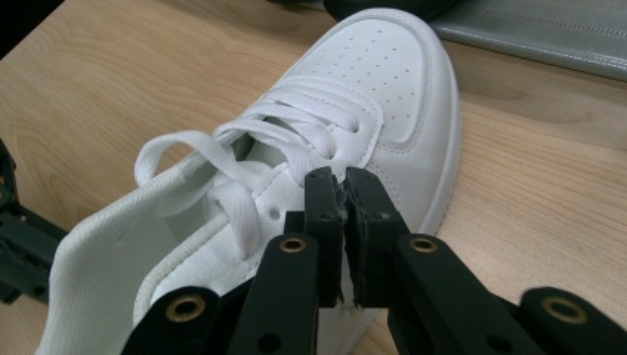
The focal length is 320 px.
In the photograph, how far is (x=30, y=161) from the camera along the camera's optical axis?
0.30 m

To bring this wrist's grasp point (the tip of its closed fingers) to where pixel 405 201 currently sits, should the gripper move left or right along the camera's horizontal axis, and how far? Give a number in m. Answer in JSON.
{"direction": "right", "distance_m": 0.027}

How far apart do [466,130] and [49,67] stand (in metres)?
0.45

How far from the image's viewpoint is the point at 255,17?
29.3cm

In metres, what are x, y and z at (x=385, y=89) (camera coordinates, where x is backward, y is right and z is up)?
(-0.142, 0.032, 0.039)

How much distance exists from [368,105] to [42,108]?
0.37 metres

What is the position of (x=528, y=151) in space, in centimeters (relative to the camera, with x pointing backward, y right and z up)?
(-17.0, 11.5, 1.4)

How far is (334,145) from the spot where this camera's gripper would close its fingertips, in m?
0.02

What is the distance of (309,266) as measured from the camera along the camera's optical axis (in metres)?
0.06

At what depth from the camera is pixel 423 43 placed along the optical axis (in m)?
0.17

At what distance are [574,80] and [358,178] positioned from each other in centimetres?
16.6

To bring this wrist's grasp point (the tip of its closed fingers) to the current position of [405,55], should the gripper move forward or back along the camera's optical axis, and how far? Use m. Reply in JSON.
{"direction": "forward", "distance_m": 0.049}

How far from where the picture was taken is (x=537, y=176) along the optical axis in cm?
16.3

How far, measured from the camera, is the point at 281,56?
0.26 metres

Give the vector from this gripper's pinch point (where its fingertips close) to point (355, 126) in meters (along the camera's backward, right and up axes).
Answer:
(-0.012, 0.008, 0.026)

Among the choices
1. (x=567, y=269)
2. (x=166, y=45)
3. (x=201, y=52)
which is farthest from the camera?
(x=166, y=45)

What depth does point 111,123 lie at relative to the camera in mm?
288

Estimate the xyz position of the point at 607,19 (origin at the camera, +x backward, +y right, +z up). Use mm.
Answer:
(-185, 170, 91)

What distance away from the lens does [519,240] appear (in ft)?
0.50

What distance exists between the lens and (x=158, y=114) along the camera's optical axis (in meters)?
0.27

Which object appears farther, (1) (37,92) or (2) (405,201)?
(1) (37,92)

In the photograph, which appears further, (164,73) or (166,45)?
(166,45)

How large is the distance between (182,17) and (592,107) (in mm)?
350

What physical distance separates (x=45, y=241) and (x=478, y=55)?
0.807 feet

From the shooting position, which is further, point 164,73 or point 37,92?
point 37,92

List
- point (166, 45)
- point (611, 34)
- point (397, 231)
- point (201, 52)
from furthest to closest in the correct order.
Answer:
point (166, 45)
point (201, 52)
point (611, 34)
point (397, 231)

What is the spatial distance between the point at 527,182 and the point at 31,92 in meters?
0.47
